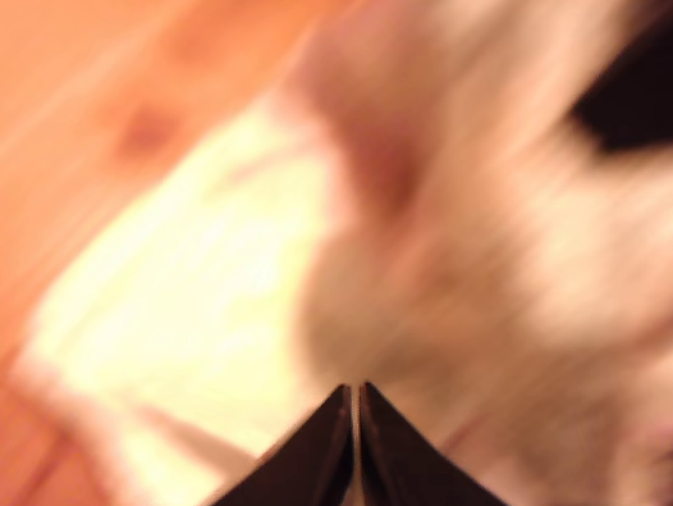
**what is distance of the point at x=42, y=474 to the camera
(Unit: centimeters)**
14.7cm.

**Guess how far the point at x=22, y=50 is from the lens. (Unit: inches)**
7.0in.

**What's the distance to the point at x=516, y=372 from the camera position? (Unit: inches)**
6.1in.

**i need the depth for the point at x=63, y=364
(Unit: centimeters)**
15.5cm.

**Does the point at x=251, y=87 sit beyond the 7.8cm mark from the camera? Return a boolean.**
True

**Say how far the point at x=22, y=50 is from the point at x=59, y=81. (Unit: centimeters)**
1.4cm.

